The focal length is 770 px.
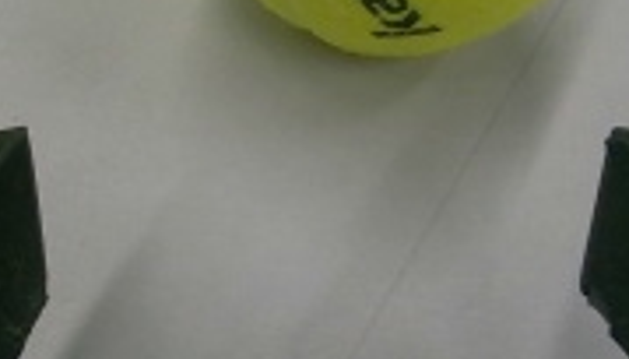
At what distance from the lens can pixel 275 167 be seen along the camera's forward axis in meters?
0.134

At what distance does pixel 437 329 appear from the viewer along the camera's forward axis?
123 millimetres

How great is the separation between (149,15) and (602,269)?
0.093m

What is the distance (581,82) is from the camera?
0.152 m

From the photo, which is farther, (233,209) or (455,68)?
(455,68)

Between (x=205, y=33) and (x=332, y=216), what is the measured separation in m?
0.044

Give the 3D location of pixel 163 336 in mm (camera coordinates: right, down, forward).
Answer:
(-24, 25, 117)

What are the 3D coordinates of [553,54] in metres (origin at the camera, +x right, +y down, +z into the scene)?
(0.046, -0.024, 0.154)

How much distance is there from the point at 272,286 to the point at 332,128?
33 mm

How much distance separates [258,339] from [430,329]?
0.028 metres

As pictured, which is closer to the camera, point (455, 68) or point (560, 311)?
point (560, 311)

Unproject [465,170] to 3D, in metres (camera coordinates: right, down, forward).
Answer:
(0.027, -0.001, 0.138)

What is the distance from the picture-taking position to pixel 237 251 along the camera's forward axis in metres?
0.126

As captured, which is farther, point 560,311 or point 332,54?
point 332,54

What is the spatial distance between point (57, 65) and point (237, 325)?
0.060 m

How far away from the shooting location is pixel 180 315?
0.390ft

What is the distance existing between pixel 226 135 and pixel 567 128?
0.207 feet

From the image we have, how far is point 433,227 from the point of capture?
0.132 meters

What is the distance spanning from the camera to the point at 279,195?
0.431 feet

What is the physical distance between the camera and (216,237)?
126 millimetres

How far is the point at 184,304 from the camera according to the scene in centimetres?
12.0
